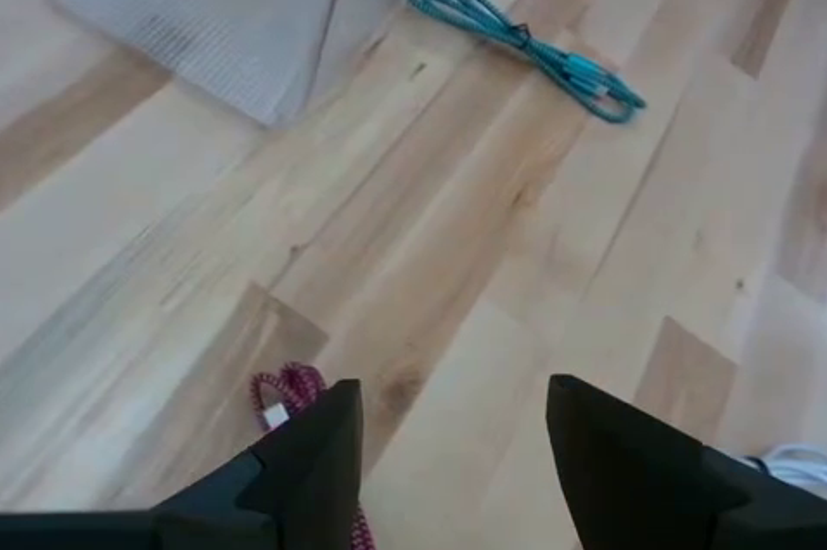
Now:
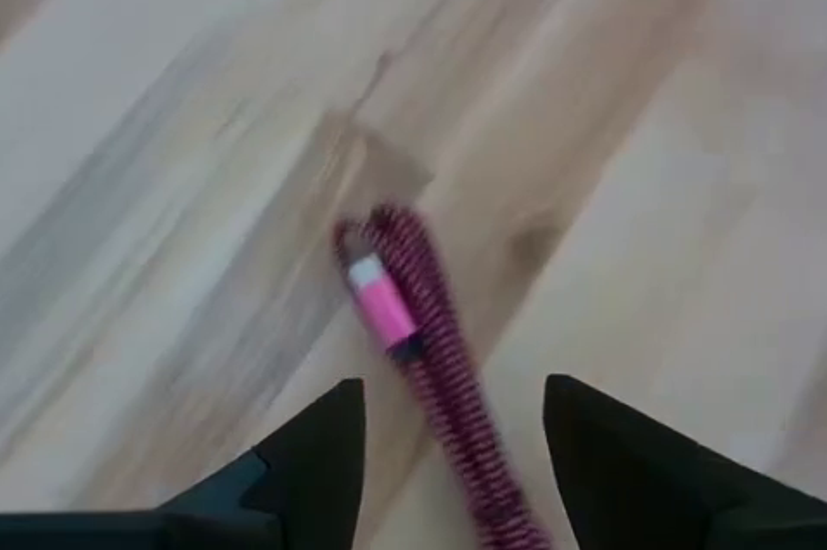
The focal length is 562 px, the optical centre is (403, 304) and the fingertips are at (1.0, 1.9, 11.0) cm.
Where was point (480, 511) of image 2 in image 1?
out of view
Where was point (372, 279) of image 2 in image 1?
[281, 420]
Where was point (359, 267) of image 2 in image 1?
[271, 411]
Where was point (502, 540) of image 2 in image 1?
out of view
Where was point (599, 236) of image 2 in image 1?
[449, 386]
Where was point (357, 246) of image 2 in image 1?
[270, 392]
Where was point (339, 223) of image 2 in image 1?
[256, 375]
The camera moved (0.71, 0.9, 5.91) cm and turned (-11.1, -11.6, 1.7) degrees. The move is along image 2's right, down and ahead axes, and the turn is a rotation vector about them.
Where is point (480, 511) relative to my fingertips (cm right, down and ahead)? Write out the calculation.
Same point in image 1: out of view, so can't triangulate
Depth ≈ 14.5 cm
Right of the camera = (x - centre x) * depth / focal length = (480 - 403) * 14.5 / 562 = 2.0 cm
Down from the camera = (y - centre y) * depth / focal length = (511 - 304) * 14.5 / 562 = 5.3 cm
From the fingertips = (right, down, depth) - fingertips = (2.0, 5.3, 14.5) - (1.0, 1.9, 11.0) = (1.0, 3.4, 3.5) cm
Would closing now pinch that exact spot? no
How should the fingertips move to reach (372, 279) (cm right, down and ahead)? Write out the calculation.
Same point in image 1: (281, 420)
Lens distortion: small
Without the rotation = (281, 420) rotated by (11.1, 11.6, -1.7) degrees = (400, 310)
Disparity in y = 310 - 279 = 31 px
Pixels from centre = 310 - 304 = 6 px
Depth = (focal length * move down - pixels from centre * move ahead) / disparity = (562 * 0.9 - 6 * 5.91) / 31 = (505.8 - 35.46) / 31 = 470.34 / 31 = 15.2 cm
Right of the camera = (x - centre x) * depth / focal length = (372 - 403) * 15.2 / 562 = -0.8 cm
Down from the camera = (y - centre y) * depth / focal length = (279 - 304) * 15.2 / 562 = -0.7 cm
From the fingertips = (right, down, depth) - fingertips = (-0.8, -0.7, 15.2) - (1.0, 1.9, 11.0) = (-1.8, -2.6, 4.2) cm
Would closing now pinch that exact spot? no
